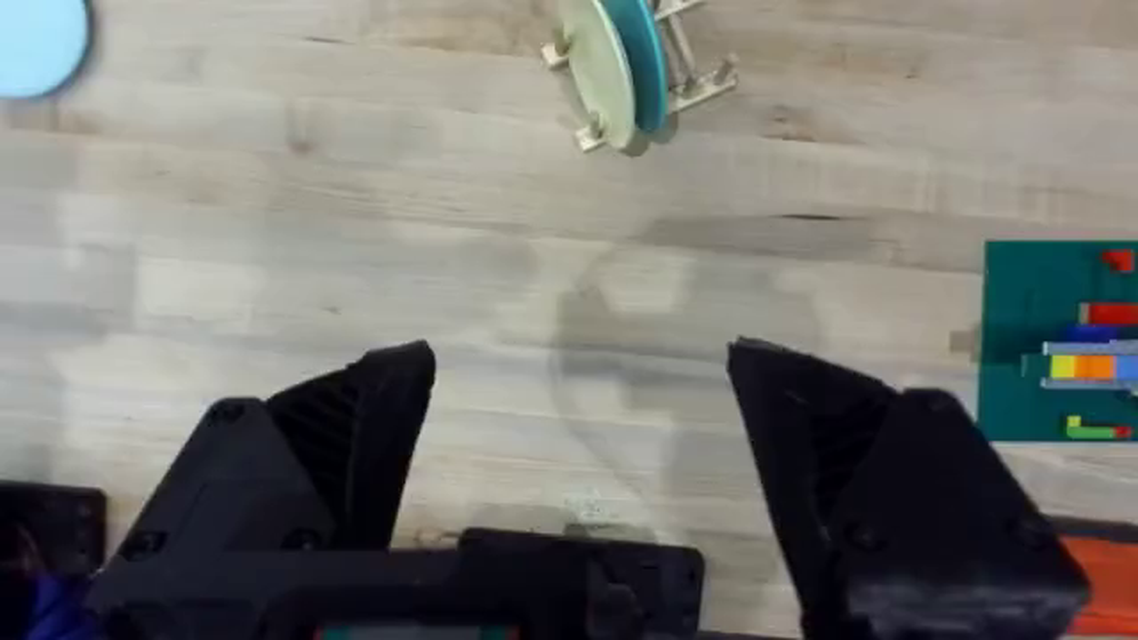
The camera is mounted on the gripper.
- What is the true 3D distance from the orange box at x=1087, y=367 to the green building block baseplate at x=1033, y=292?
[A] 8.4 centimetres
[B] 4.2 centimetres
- A
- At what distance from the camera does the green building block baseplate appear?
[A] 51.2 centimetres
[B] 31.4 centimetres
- A
